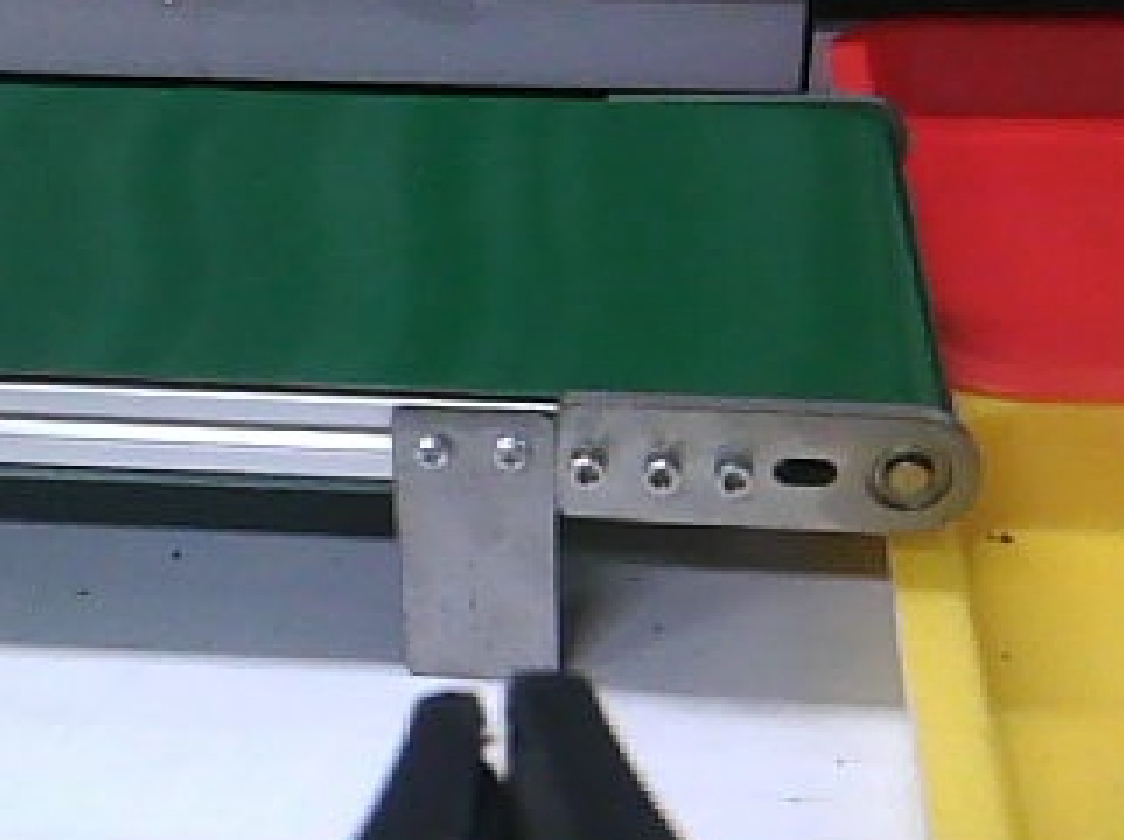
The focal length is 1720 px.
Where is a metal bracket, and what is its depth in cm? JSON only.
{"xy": [477, 512], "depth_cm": 34.9}
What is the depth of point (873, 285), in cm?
37.2
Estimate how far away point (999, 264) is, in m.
0.523
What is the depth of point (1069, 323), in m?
0.492
